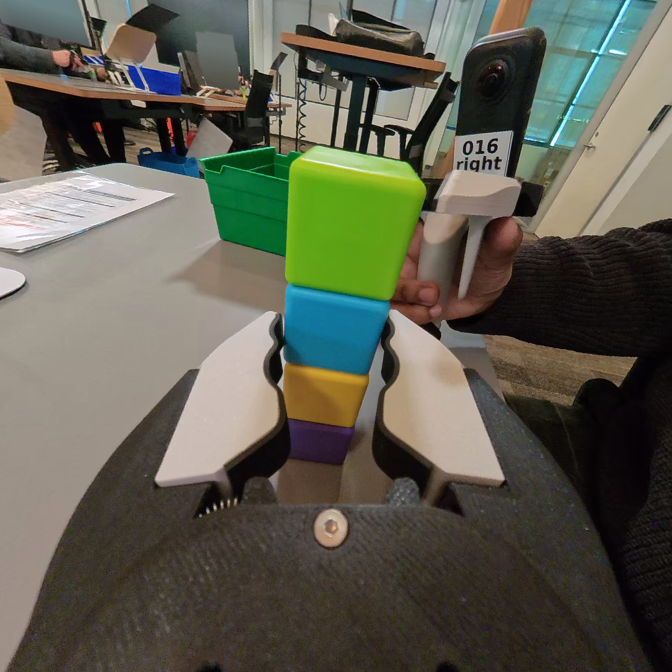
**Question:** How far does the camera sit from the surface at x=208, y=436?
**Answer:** 7.0 centimeters, roughly.

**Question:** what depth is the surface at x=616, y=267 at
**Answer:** The surface at x=616, y=267 sits about 25.1 centimeters away.

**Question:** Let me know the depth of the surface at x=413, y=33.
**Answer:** 122.3 centimeters from the camera.

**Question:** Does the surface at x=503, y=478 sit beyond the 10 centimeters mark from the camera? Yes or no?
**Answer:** No.

